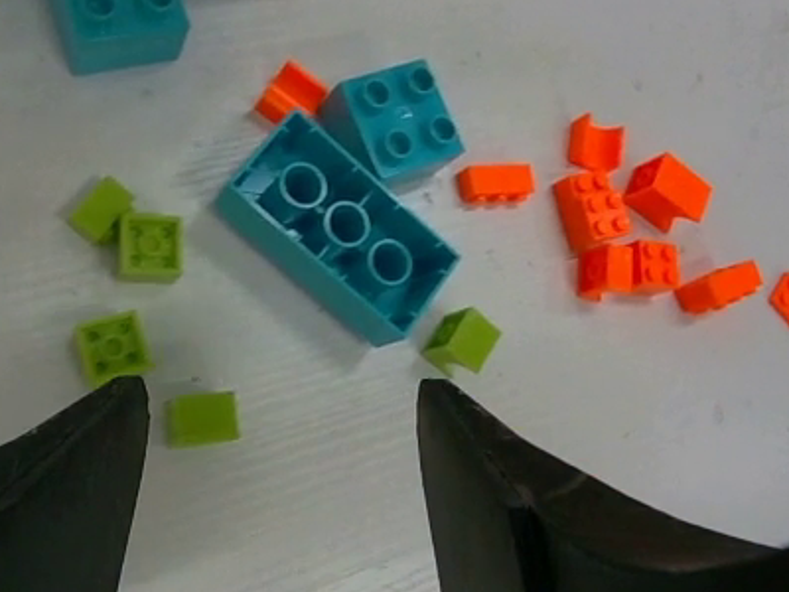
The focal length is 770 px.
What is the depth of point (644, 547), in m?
0.067
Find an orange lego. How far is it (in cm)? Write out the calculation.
Location: (665, 192)
Edges: (635, 169), (701, 218)
Span in pixels = √((701 − 635)² + (218 − 169)²) = 82 px
Physical span ≈ 2.8 cm
Distance = focal length × physical span / span in pixels = 770 × 2.8 / 82 = 26.3 cm
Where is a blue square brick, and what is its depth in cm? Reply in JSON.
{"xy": [117, 8], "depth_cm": 20.1}
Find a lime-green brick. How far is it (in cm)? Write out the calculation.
Location: (464, 338)
Edges: (439, 328), (486, 357)
Span in pixels = √((486 − 439)² + (357 − 328)²) = 55 px
Physical span ≈ 1.6 cm
Distance = focal length × physical span / span in pixels = 770 × 1.6 / 55 = 22.4 cm
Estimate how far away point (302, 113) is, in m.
0.213
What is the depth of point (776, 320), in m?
0.291
